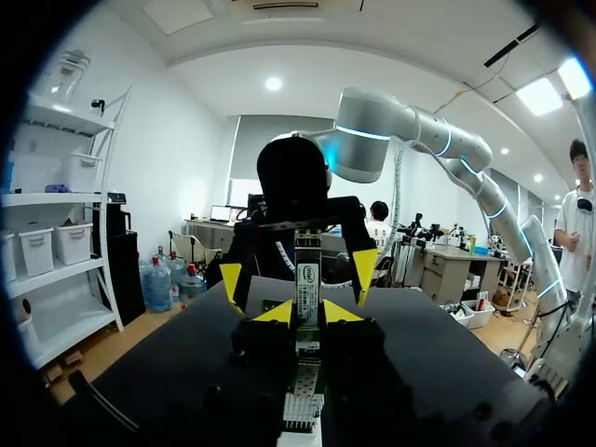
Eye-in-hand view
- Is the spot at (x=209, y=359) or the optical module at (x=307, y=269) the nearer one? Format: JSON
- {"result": "optical module at (x=307, y=269)"}
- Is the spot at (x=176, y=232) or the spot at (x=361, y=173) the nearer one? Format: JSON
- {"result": "spot at (x=361, y=173)"}
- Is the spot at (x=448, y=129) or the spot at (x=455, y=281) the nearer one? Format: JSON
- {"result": "spot at (x=448, y=129)"}
